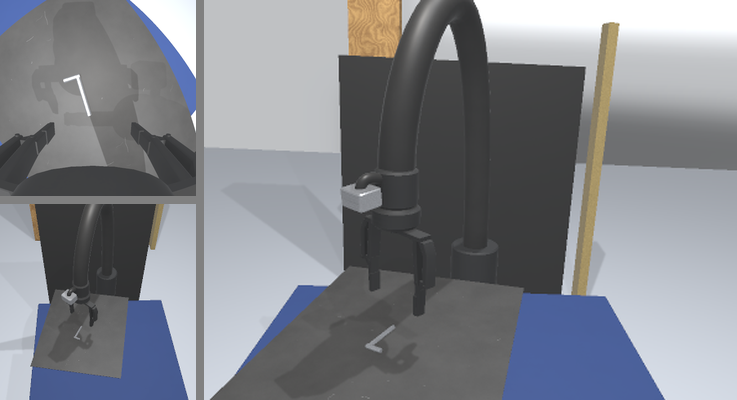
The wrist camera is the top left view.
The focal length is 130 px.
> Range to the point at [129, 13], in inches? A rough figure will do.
7
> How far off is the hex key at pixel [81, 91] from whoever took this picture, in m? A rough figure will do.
0.18
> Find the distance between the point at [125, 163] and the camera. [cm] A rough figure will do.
20
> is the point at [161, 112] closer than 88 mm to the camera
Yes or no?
no
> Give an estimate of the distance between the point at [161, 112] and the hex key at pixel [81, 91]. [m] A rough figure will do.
0.12
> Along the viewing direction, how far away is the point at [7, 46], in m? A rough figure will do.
0.17
